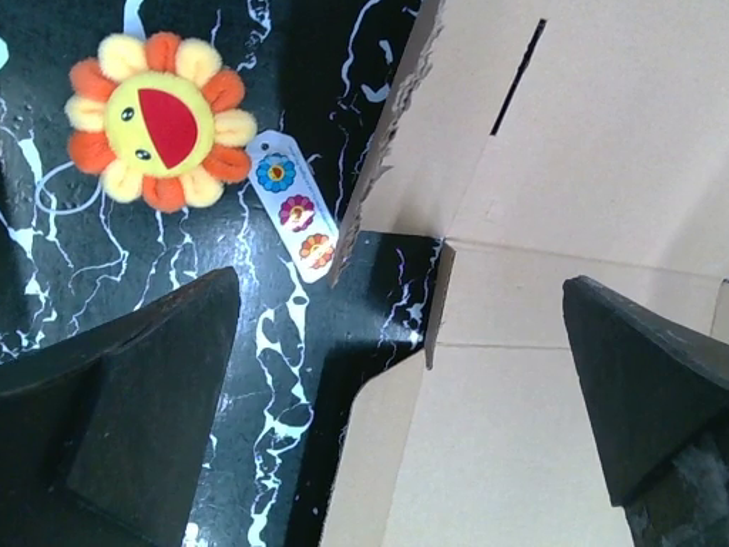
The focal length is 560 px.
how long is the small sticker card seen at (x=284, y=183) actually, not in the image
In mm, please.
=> Approximately 73mm.
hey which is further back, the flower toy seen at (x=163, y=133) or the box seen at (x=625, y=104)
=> The box.
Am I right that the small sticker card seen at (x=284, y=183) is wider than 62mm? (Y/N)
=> N.
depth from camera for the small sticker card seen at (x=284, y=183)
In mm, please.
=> Approximately 255mm.
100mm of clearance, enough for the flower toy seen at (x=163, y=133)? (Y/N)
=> Y.
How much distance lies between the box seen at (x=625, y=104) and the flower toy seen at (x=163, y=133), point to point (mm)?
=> Approximately 235mm.
